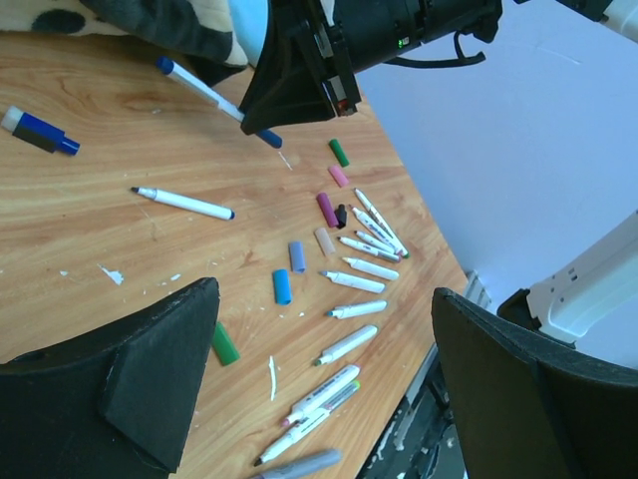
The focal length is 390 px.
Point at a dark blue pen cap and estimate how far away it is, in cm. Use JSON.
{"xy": [280, 276], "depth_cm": 34.9}
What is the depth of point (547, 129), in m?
0.69
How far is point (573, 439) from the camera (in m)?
0.06
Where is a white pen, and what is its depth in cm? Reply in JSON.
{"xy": [158, 195], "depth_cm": 28.8}
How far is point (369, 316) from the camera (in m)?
0.44
